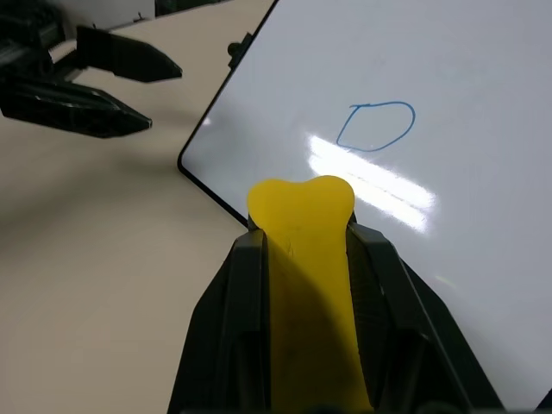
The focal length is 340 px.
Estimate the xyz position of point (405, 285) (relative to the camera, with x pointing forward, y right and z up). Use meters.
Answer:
(0.068, 0.027, -0.016)

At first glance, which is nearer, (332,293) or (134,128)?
(332,293)

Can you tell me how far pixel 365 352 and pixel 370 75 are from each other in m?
0.191

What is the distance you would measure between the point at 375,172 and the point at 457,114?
5.4cm

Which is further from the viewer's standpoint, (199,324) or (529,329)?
(529,329)

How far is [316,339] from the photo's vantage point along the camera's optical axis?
84mm

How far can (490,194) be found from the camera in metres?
0.171

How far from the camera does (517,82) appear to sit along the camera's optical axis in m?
0.175

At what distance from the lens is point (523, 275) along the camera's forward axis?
0.159 metres

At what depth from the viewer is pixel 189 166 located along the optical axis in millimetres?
284

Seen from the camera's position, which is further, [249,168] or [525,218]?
[249,168]

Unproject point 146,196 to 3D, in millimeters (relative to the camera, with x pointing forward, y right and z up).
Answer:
(277, -103, 9)

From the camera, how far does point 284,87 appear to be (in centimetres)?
25.3

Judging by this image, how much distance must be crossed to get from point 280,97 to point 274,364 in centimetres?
20.9

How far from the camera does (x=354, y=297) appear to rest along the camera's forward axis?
85 millimetres

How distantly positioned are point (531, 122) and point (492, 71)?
0.036 meters

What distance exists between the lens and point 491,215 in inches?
6.67

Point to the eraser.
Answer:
(304,226)
